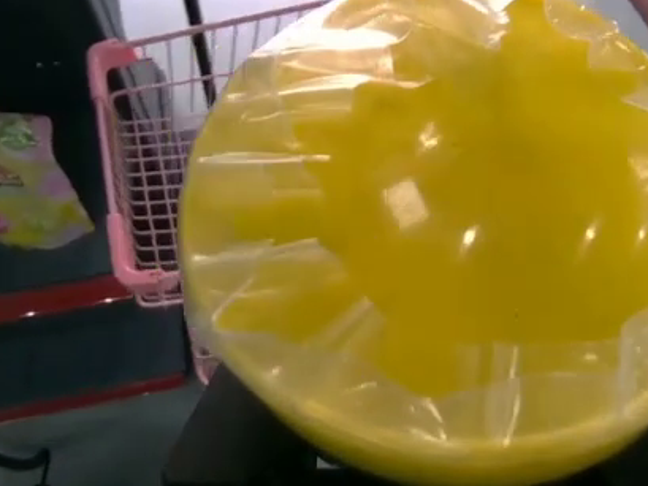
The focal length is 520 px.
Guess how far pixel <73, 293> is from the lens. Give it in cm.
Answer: Depth: 73.1 cm.
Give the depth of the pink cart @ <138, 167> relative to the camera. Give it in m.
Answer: About 0.676 m.
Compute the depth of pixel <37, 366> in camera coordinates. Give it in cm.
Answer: Estimated at 105.7 cm.
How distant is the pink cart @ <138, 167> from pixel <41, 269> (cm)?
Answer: It's about 19.7 cm.
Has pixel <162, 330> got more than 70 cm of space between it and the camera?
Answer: Yes.
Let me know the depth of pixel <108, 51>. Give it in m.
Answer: The depth is 0.616 m.
